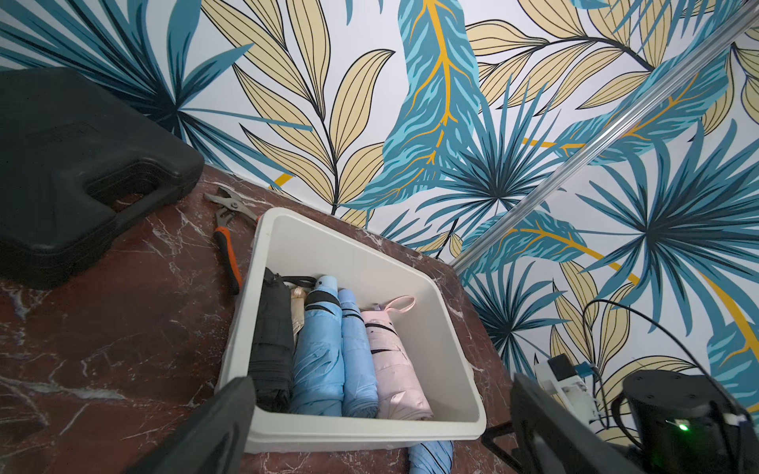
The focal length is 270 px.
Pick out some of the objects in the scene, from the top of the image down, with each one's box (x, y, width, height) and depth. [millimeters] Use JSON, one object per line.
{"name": "orange handled pliers", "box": [204, 184, 54, 111], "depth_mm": 451}
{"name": "white plastic bin", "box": [217, 208, 269, 245], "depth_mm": 332}
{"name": "black folded umbrella", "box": [248, 268, 67, 145], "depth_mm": 224}
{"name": "blue folded umbrella", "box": [290, 276, 55, 140], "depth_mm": 273}
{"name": "blue folded umbrella", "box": [338, 289, 41, 129], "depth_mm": 286}
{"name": "pink folded umbrella", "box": [361, 296, 72, 124], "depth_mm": 305}

